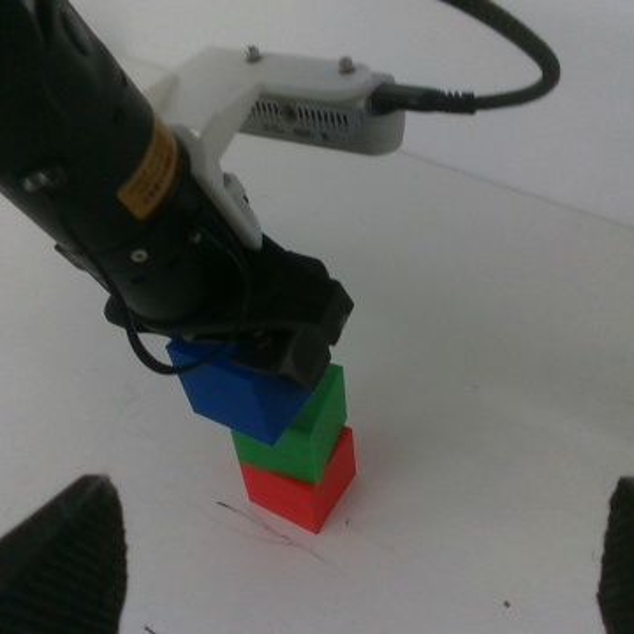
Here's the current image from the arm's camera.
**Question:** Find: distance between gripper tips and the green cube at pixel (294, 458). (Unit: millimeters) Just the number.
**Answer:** 316

